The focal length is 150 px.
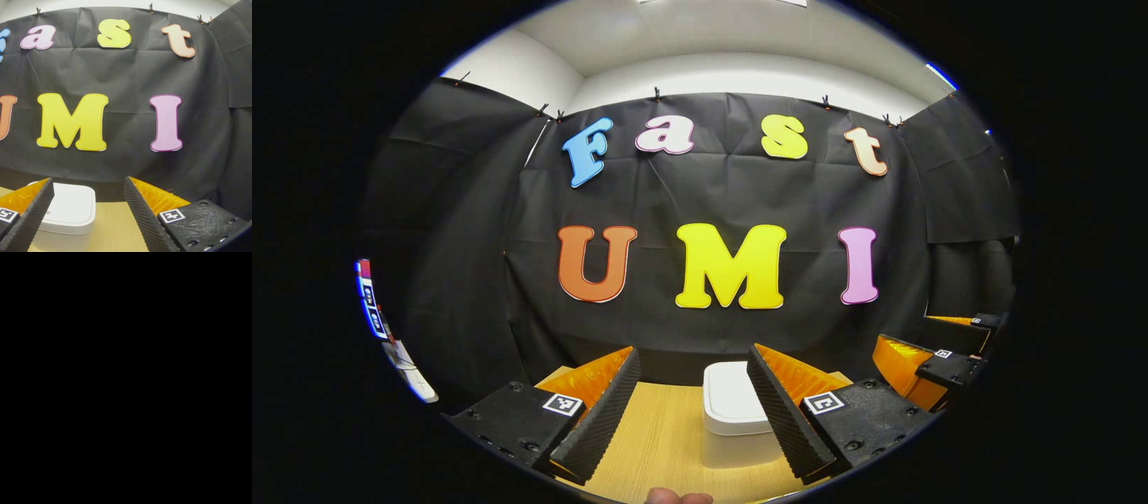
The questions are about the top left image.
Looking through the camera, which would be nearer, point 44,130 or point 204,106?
point 44,130

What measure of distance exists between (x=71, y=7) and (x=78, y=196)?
123.2cm

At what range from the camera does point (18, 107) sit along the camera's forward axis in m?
0.608

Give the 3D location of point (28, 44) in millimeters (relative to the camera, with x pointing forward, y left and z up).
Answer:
(604, 551, 566)

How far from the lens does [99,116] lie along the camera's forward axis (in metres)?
0.677

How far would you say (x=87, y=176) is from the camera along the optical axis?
26.02 inches

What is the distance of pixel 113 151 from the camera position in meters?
0.680

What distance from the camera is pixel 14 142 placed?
59.2 centimetres

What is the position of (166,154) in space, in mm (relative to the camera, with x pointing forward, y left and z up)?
(701, -207, -158)

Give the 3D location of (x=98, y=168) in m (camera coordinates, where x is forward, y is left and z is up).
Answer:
(0.670, 0.124, -0.232)

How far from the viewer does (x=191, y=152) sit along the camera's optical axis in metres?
0.714

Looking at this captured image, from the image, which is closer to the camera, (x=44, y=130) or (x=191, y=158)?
(x=44, y=130)

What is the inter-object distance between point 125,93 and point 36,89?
0.456 m

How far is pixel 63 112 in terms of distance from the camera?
65.2cm

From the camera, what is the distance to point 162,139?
686 mm

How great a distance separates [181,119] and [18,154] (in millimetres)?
854

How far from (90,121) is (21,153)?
0.407m

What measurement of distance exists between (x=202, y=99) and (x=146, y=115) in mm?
335

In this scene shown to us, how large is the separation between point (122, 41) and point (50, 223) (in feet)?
3.010

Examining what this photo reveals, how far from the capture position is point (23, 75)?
0.614 meters
